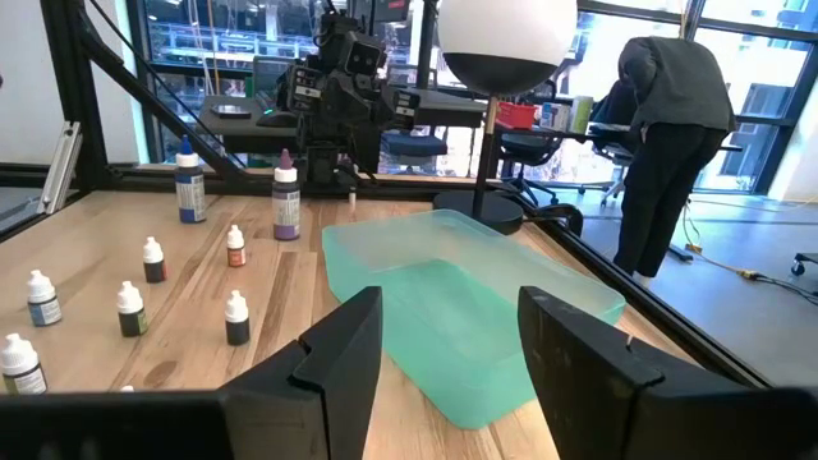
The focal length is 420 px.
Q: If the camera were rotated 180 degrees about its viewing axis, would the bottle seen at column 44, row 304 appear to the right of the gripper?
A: Yes
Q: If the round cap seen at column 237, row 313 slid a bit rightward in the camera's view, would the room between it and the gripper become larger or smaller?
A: Smaller
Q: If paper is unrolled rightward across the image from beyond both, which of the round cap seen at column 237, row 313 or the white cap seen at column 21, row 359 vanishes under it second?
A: The round cap
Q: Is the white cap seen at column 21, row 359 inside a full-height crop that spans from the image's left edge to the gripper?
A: Yes
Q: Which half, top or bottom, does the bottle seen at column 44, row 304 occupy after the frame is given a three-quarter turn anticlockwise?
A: Top
